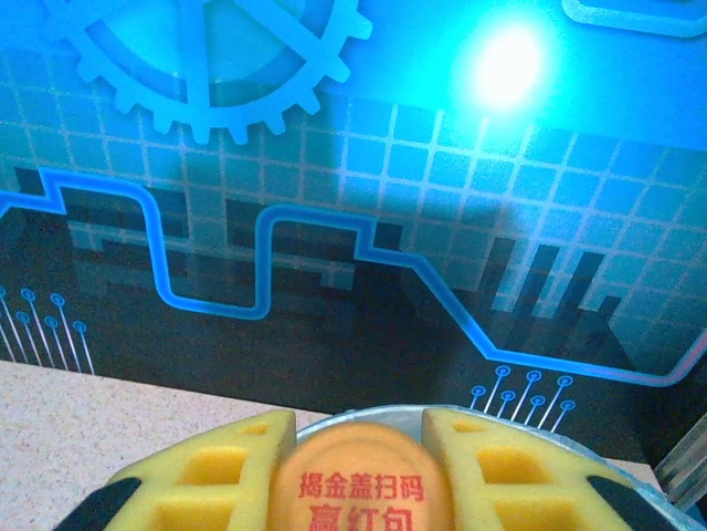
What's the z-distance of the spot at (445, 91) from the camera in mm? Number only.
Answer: 346
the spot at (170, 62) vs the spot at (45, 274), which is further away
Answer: spot at (45, 274)
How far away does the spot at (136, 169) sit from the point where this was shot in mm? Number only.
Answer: 412
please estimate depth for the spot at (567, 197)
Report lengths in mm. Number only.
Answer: 383
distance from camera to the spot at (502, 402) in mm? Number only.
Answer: 533
